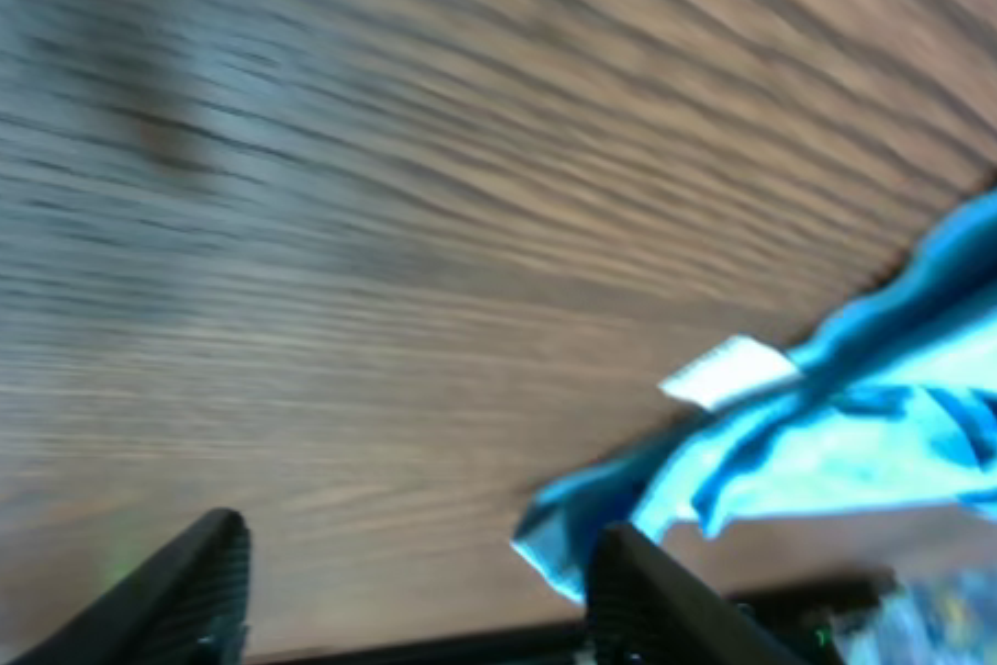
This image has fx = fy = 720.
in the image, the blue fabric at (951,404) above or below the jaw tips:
Above
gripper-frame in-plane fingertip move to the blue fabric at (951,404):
Right: 0.142 m / down: 0.037 m
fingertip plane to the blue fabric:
0.086 m
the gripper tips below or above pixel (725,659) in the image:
Above
